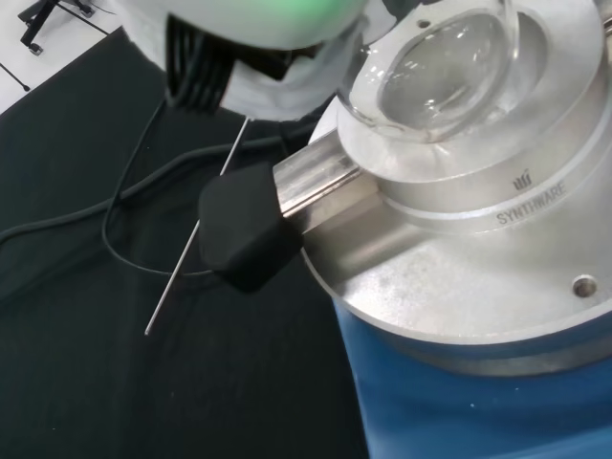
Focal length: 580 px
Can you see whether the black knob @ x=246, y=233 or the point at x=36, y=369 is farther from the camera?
My answer is the point at x=36, y=369.
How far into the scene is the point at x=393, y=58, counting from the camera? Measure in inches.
Roughly 7.5 in from the viewpoint.
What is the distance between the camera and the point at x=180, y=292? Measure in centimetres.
Maybe 36.1 cm.
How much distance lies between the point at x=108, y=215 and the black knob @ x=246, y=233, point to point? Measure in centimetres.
Around 28.6 cm, point to point.
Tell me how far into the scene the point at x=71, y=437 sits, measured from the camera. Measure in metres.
That's 0.340 m.
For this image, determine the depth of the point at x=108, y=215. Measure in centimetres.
About 44.2 cm from the camera.
